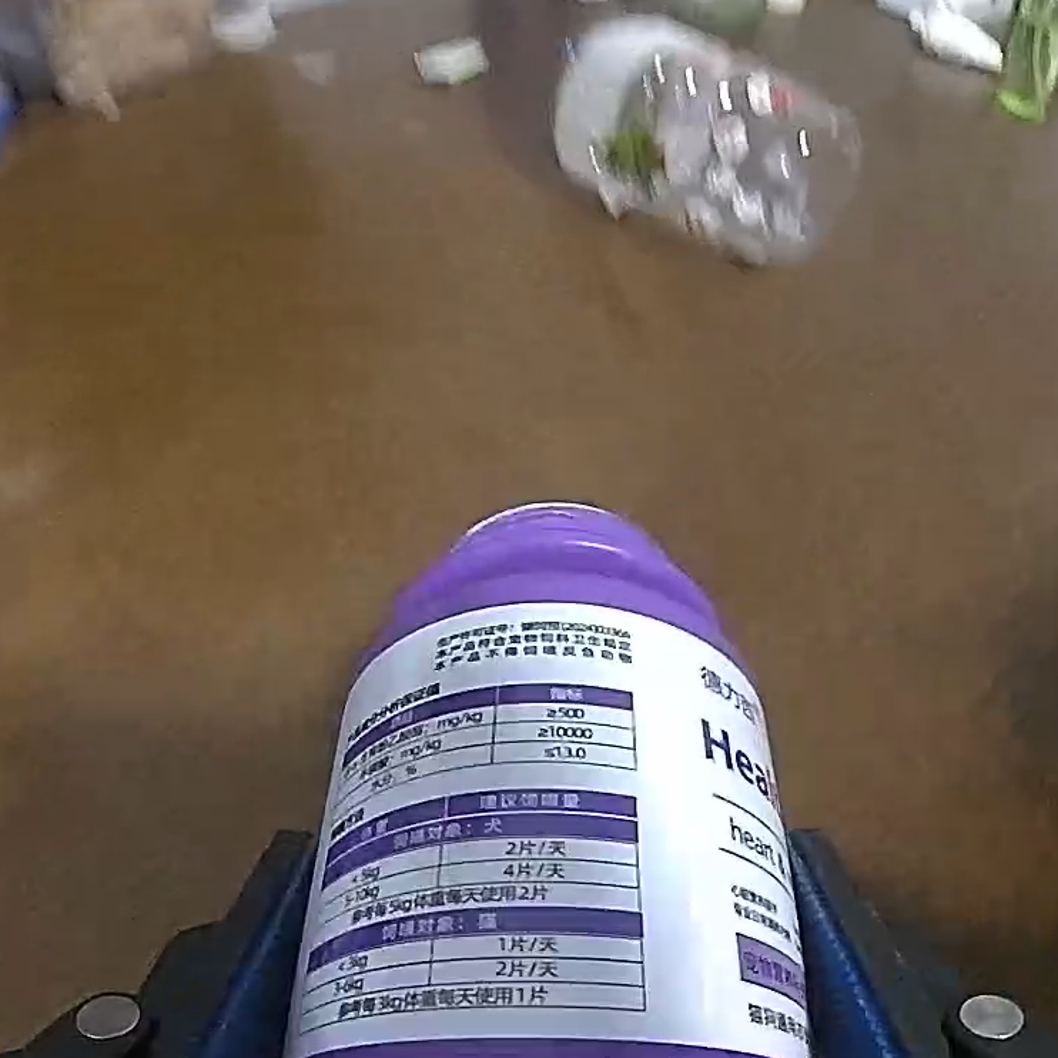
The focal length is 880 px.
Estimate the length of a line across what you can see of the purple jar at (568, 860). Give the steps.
True size ≈ 5.1 cm
Opposite edges: (320, 860), (787, 860)
Apparent size = 787 − 320 = 467 px
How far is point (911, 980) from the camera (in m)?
0.079
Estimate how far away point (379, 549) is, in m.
0.202
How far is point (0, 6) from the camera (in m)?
0.356
